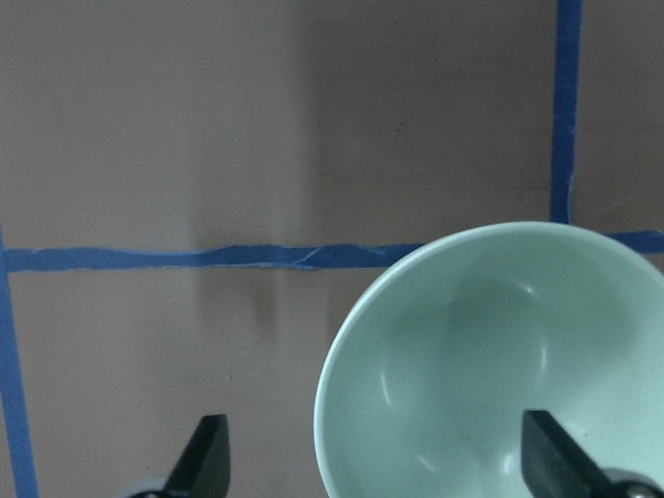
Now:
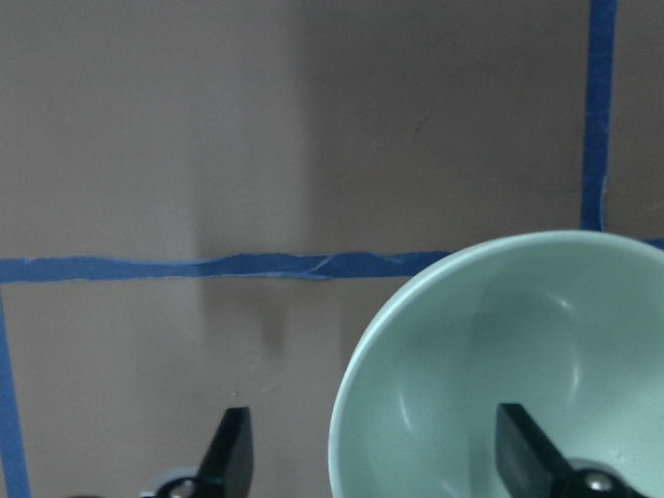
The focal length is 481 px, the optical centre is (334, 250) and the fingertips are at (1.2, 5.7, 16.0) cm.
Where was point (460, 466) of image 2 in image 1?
[440, 444]
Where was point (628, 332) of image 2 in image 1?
[592, 319]
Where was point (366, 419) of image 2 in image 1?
[350, 398]
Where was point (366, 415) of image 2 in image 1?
[350, 395]
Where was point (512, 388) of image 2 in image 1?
[487, 372]
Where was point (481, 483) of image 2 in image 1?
[460, 461]
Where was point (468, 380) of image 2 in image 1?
[446, 364]
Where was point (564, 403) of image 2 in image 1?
[535, 386]
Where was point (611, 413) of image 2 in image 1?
[578, 395]
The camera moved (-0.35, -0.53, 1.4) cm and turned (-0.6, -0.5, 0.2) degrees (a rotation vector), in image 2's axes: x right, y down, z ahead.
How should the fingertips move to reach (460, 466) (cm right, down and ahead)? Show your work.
Same point in image 1: (440, 444)
Lens distortion: small
Corrected for the turn = (440, 444) rotated by (0.6, 0.5, -0.2) degrees = (445, 438)
Shift in y = 438 - 466 = -28 px
Pixels from centre = 438 - 250 = 188 px
Depth = (focal length * move down - pixels from centre * move ahead) / shift = (481 * (-0.53) - 188 * 1.4) / (-28) = (-254.93 - 263.2) / (-28) = -518.13 / (-28) = 18.5 cm
Right of the camera = (x - centre x) * depth / focal length = (460 - 334) * 18.5 / 481 = 4.8 cm
Down from the camera = (y - centre y) * depth / focal length = (466 - 250) * 18.5 / 481 = 8.3 cm
Offset = (right, down, depth) - fingertips = (4.8, 8.3, 18.5) - (1.2, 5.7, 16.0) = (3.6, 2.6, 2.5) cm
Between the fingers? no
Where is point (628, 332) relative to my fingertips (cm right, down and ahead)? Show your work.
Same point in image 1: (592, 319)
Lens distortion: small
Corrected for the turn = (592, 319) rotated by (0.6, 0.5, -0.2) degrees = (597, 313)
Shift in x = 597 - 628 = -31 px
Pixels from centre = 597 - 334 = 263 px
Depth = (focal length * move right - pixels from centre * move ahead) / shift = (481 * (-0.35) - 263 * 1.4) / (-31) = (-168.35 - 368.2) / (-31) = -536.55 / (-31) = 17.3 cm
Right of the camera = (x - centre x) * depth / focal length = (628 - 334) * 17.3 / 481 = 10.6 cm
Down from the camera = (y - centre y) * depth / focal length = (332 - 250) * 17.3 / 481 = 2.9 cm
Offset = (right, down, depth) - fingertips = (10.6, 2.9, 17.3) - (1.2, 5.7, 16.0) = (9.4, -2.8, 1.3) cm
Between the fingers? no
